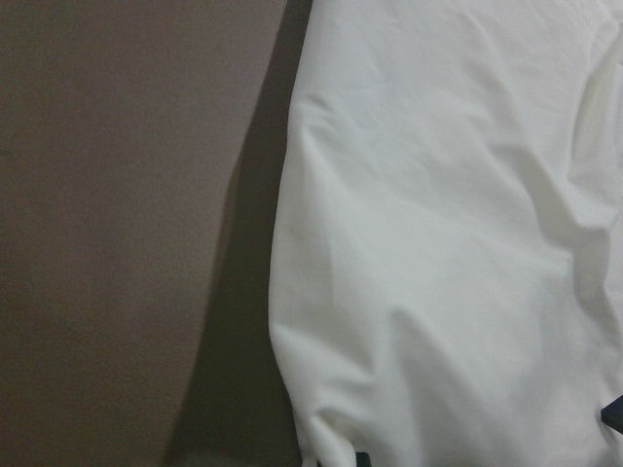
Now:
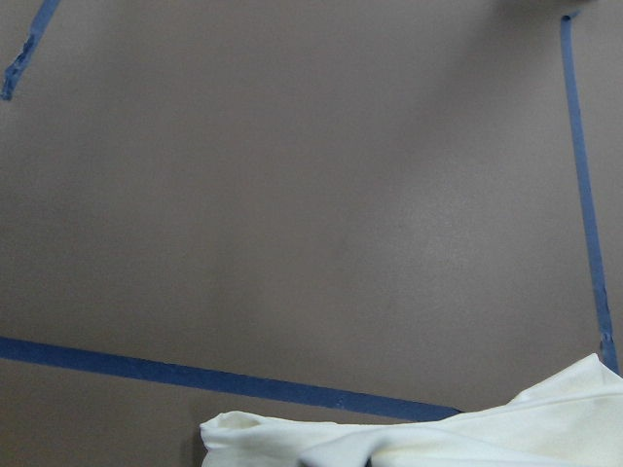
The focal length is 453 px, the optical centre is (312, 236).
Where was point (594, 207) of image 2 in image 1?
out of view
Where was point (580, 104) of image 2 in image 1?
out of view
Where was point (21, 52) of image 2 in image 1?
out of view
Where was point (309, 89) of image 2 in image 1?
out of view
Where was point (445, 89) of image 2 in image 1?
out of view
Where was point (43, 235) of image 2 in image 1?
out of view
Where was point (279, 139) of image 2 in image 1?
out of view
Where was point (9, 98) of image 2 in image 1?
out of view
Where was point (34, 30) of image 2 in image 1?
out of view
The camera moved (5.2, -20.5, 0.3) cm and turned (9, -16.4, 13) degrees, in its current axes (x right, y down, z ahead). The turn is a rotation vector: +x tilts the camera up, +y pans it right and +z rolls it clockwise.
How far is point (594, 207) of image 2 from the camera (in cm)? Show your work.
Match in image 1: out of view, so can't triangulate
Depth ~ 32.3 cm
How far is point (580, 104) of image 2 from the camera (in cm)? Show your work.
Match in image 1: out of view, so can't triangulate
Depth ~ 36.1 cm
